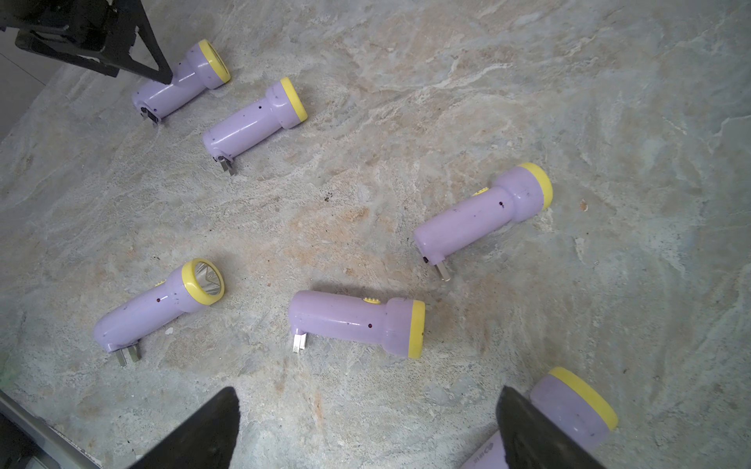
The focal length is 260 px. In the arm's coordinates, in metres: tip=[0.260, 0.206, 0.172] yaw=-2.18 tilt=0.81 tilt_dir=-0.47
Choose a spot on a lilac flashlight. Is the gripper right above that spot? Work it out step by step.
Lilac flashlight: pixel (517, 196)
Spot straight below the gripper: (389, 367)
Offset right in the picture ≈ 0.120 m
Offset up in the picture ≈ 0.136 m
Picture right, in the arm's axes = (cos(yaw), sin(yaw)) = (cos(-2.18), sin(-2.18)) = (-0.572, -0.820)
Picture up, in the arm's axes = (-sin(yaw), cos(yaw)) = (0.820, -0.572)
Move = offset right × picture right + offset up × picture up = 0.120 × (-0.572, -0.820) + 0.136 × (0.820, -0.572) = (0.043, -0.176) m
Goal = tip + move = (0.260, 0.206) + (0.043, -0.176) = (0.303, 0.030) m
Length of the move = √(0.043² + (-0.176)²) = 0.181 m
Lined up (within 0.02 m)? 0.181 ≥ 0.02, so no
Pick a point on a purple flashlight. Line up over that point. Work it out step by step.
Purple flashlight: pixel (277, 111)
Spot straight below the gripper: (389, 367)
Offset right in the picture ≈ -0.121 m
Offset up in the picture ≈ 0.258 m
Picture right, in the arm's axes = (cos(yaw), sin(yaw)) = (cos(-2.18), sin(-2.18)) = (-0.572, -0.820)
Picture up, in the arm's axes = (-sin(yaw), cos(yaw)) = (0.820, -0.572)
Move = offset right × picture right + offset up × picture up = -0.121 × (-0.572, -0.820) + 0.258 × (0.820, -0.572) = (0.281, -0.048) m
Goal = tip + move = (0.260, 0.206) + (0.281, -0.048) = (0.541, 0.158) m
Length of the move = √(0.281² + (-0.048)²) = 0.285 m
Lined up before the move (within 0.02 m)? 0.285 ≥ 0.02, so no
